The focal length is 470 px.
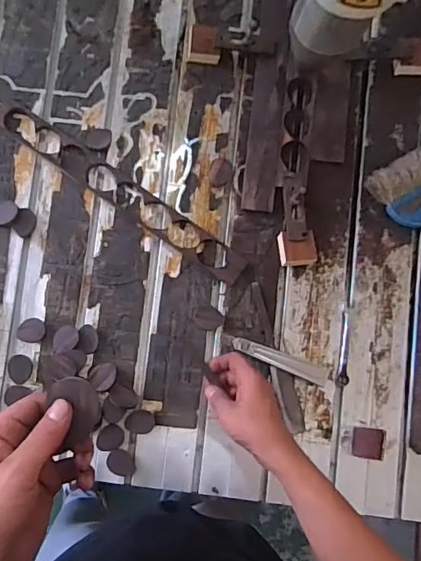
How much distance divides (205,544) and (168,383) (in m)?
0.279

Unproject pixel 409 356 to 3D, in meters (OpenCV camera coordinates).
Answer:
(0.295, 0.124, 0.760)

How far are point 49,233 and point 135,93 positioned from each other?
0.881 feet

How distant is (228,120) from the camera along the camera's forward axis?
81.5 centimetres

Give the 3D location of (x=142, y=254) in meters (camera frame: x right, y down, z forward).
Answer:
(-0.109, -0.036, 0.732)

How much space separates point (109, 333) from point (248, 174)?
1.082 feet

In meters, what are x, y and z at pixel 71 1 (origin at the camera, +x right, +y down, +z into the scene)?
(-0.236, -0.447, 0.823)

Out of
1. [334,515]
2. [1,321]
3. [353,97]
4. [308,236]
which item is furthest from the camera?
[353,97]

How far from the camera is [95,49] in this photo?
31.85 inches

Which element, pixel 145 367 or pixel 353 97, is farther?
pixel 353 97

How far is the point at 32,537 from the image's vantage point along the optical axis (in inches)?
10.99

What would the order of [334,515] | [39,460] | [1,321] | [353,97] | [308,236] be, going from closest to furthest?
[39,460] < [334,515] < [1,321] < [308,236] < [353,97]

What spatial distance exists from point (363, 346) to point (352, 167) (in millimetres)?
283

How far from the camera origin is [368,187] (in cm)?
80.4

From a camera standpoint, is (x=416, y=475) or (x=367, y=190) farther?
(x=367, y=190)

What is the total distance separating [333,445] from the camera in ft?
2.312

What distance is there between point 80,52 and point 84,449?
2.299ft

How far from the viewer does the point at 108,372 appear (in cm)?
65.2

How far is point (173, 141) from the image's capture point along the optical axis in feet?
2.587

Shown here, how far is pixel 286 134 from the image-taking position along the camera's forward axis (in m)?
0.812

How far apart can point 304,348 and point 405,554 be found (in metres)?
1.056

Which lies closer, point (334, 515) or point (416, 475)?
point (334, 515)

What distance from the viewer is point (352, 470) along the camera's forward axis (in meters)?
0.698
